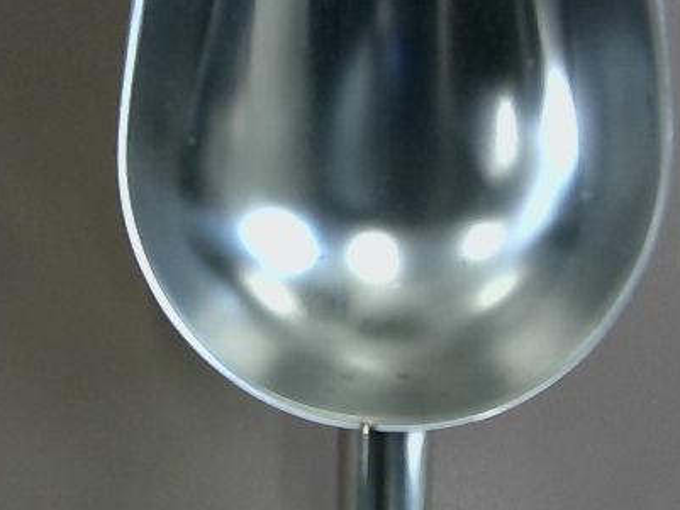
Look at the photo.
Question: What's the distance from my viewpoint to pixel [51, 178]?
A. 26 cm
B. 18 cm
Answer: B.

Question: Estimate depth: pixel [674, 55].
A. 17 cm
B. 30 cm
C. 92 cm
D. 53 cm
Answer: A.

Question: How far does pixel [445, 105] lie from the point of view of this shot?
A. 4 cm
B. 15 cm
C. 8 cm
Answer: B.

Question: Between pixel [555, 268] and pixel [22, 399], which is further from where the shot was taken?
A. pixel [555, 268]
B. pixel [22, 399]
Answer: B.

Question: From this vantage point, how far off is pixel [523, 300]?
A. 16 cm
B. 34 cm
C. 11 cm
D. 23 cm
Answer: A.

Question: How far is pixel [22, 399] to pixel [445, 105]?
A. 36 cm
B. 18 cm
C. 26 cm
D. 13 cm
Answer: D.

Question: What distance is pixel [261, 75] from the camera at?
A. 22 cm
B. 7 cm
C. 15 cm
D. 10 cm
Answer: C.

